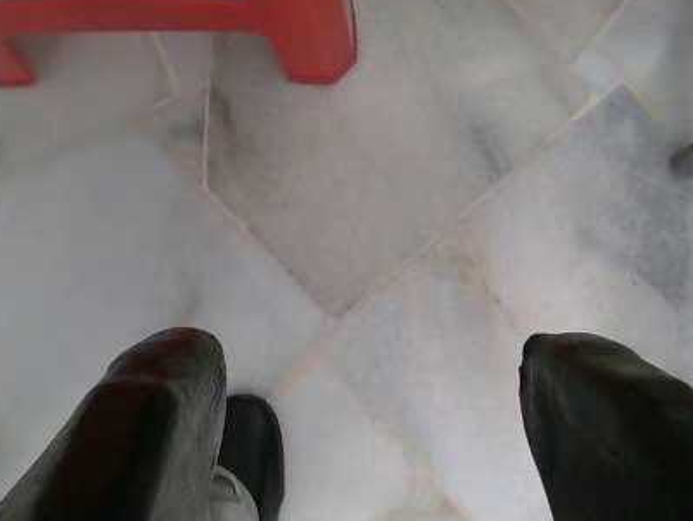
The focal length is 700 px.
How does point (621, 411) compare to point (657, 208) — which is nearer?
point (621, 411)

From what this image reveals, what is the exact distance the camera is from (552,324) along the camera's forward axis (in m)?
0.62

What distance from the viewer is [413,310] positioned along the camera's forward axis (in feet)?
2.05

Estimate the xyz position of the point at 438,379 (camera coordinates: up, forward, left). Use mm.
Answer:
(-108, 621, -82)

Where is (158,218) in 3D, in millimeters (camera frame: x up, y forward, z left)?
(37, 632, 171)

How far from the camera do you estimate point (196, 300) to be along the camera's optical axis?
62.8cm

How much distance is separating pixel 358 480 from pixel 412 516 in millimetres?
59

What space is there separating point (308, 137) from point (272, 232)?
0.09 meters

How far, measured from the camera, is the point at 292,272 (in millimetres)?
628

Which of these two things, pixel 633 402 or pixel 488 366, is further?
pixel 488 366

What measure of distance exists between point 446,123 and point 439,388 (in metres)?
0.24

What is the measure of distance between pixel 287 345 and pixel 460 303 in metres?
0.16

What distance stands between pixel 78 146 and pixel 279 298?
0.23 metres

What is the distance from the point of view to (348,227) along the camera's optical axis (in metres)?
0.63

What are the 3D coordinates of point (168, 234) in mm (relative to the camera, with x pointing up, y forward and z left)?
(23, 631, 162)

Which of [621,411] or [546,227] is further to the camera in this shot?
[546,227]

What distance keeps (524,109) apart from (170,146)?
32.2cm

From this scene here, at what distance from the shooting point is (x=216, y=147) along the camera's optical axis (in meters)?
0.64

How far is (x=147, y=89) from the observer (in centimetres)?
63.7

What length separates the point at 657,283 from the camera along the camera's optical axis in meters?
0.63

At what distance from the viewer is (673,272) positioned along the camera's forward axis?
24.73 inches
